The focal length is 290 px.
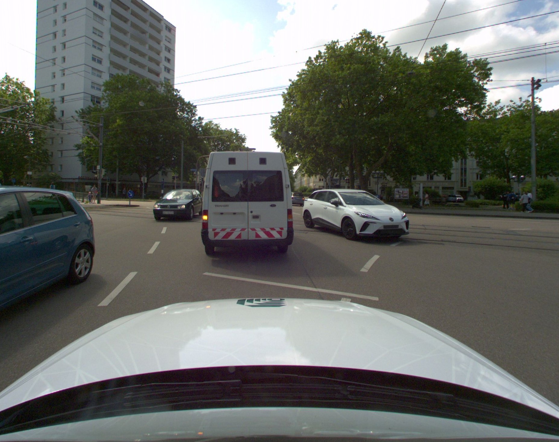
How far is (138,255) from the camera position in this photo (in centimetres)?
651

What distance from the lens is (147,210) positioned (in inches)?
732

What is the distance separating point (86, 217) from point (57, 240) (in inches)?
37.3

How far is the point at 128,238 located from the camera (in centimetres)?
865

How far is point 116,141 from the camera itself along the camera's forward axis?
147ft

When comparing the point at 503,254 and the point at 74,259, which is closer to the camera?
the point at 74,259

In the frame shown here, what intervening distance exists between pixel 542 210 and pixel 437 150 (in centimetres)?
936

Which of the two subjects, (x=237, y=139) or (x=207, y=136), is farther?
(x=237, y=139)

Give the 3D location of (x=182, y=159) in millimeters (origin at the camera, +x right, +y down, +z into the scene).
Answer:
(-15113, -9414, 43780)

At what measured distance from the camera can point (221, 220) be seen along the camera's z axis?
593 centimetres

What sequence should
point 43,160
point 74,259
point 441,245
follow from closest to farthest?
point 74,259 < point 441,245 < point 43,160

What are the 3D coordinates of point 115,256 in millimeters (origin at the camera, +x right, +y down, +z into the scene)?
(-3686, 772, 6412)

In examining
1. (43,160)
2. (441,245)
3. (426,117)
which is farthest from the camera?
(43,160)

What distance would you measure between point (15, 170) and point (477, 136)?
265 ft

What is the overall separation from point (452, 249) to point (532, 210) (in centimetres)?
2441

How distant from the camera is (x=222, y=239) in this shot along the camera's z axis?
236 inches

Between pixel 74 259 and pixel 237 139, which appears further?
pixel 237 139

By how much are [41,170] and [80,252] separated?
71.8 metres

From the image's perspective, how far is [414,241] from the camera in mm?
9021

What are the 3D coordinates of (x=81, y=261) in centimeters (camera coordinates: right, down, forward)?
(-319, 63, 457)

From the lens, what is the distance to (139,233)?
9.60m

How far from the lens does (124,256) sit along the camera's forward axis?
6.40 meters

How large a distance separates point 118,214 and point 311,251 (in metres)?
13.0
